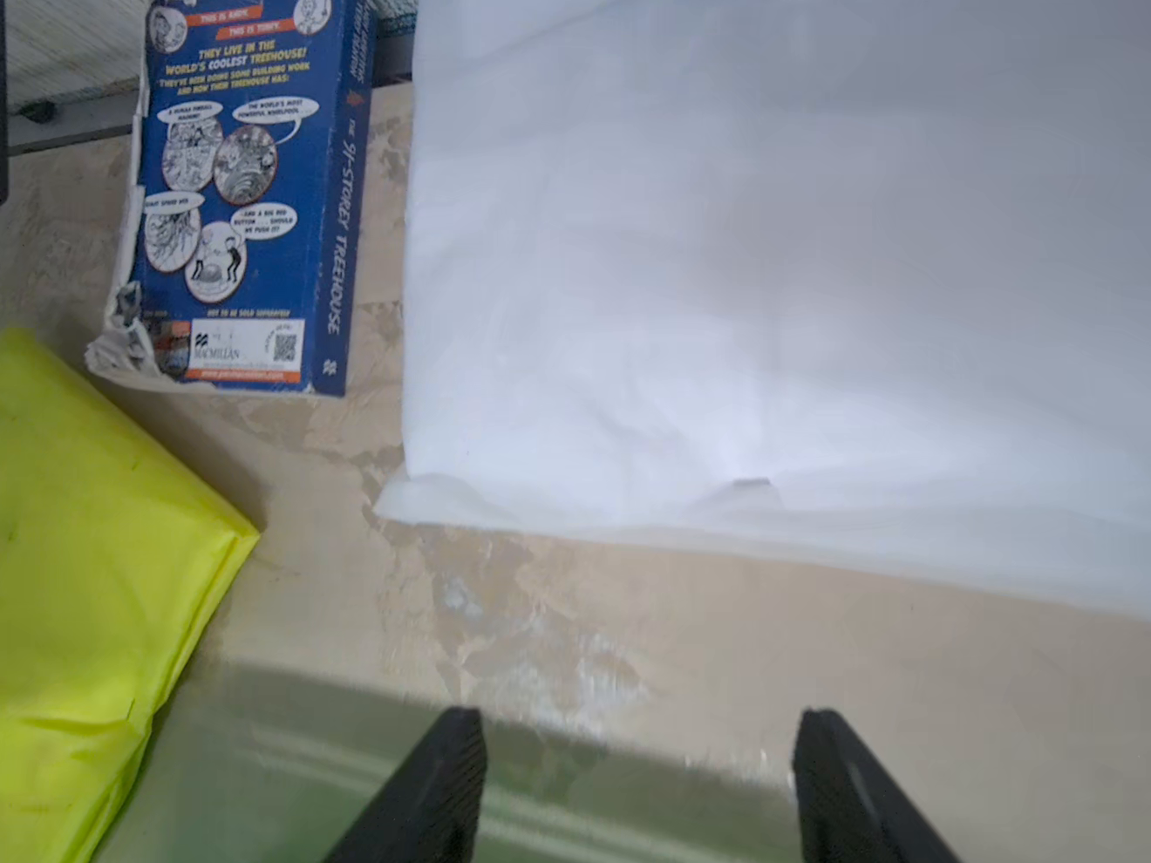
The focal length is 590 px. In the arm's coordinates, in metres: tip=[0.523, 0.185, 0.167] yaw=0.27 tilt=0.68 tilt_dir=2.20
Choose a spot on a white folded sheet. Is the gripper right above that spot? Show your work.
White folded sheet: pixel (898, 259)
Going straight down, the gripper lands at: (742, 612)
Offset right in the picture ≈ 0.056 m
Offset up in the picture ≈ 0.109 m
Picture right, in the arm's axes = (cos(yaw), sin(yaw)) = (cos(0.27), sin(0.27)) = (0.964, 0.267)
Picture up, in the arm's axes = (-sin(yaw), cos(yaw)) = (-0.267, 0.964)
Move = offset right × picture right + offset up × picture up = 0.056 × (0.964, 0.267) + 0.109 × (-0.267, 0.964) = (0.025, 0.120) m
Goal = tip + move = (0.523, 0.185) + (0.025, 0.120) = (0.548, 0.305) m
Length of the move = √(0.025² + 0.120²) = 0.123 m
Lined up (within 0.02 m)? 0.123 ≥ 0.02, so no
